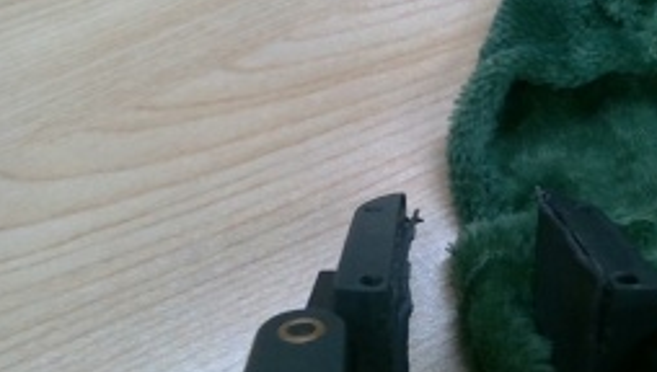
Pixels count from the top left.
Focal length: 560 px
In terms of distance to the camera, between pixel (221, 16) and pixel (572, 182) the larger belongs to pixel (221, 16).
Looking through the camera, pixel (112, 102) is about 13.9 centimeters away.
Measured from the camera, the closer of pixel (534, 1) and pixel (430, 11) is pixel (534, 1).
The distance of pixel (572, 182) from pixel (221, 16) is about 9.5 centimeters.
